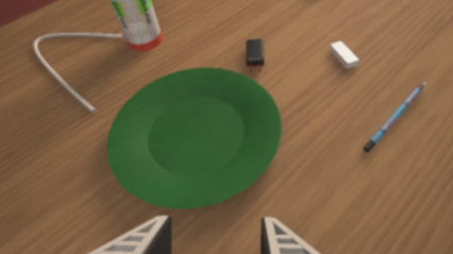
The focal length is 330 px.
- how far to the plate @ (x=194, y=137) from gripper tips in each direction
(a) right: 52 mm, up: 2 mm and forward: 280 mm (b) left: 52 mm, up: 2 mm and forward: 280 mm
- (b) left: 52 mm, up: 2 mm and forward: 280 mm
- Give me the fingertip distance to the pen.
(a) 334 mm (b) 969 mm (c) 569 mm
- (a) 334 mm
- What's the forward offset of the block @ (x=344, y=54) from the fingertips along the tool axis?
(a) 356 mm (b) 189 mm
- (a) 356 mm
